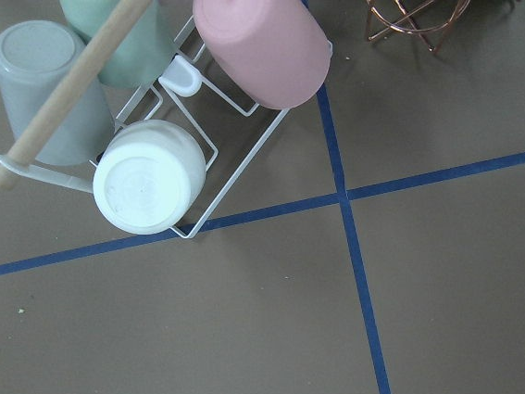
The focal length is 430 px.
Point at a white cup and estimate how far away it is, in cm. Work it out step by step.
Pixel: (148, 180)
Edges: (106, 149), (190, 205)
Span in the image = √((190 − 106)² + (205 − 149)²) = 101 px
Physical span ≈ 5.9 cm
Distance = focal length × physical span / span in the image = 430 × 5.9 / 101 = 25.1 cm
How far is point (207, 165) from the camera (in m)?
0.41
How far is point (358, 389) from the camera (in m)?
0.39
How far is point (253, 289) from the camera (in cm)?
40.6
